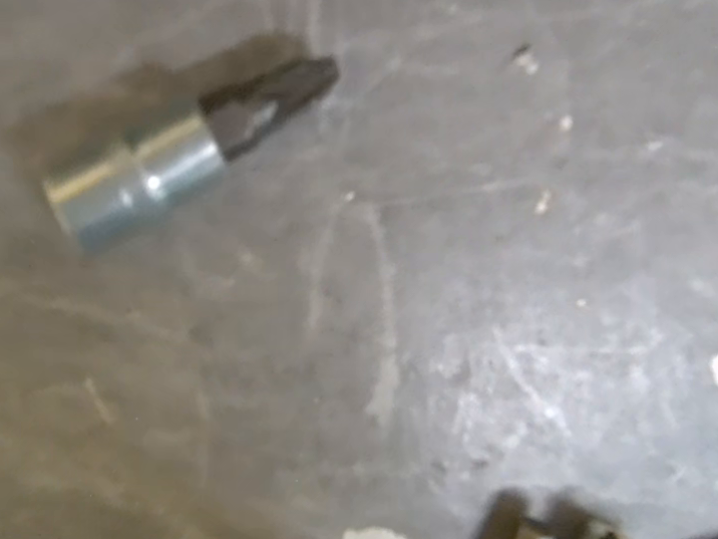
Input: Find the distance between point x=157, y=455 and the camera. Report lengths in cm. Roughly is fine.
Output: 9cm.
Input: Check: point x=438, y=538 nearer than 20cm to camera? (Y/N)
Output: Y.
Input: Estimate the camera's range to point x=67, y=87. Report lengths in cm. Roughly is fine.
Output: 8cm.
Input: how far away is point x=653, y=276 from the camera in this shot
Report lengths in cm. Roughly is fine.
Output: 9cm.
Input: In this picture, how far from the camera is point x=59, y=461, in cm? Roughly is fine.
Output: 8cm.
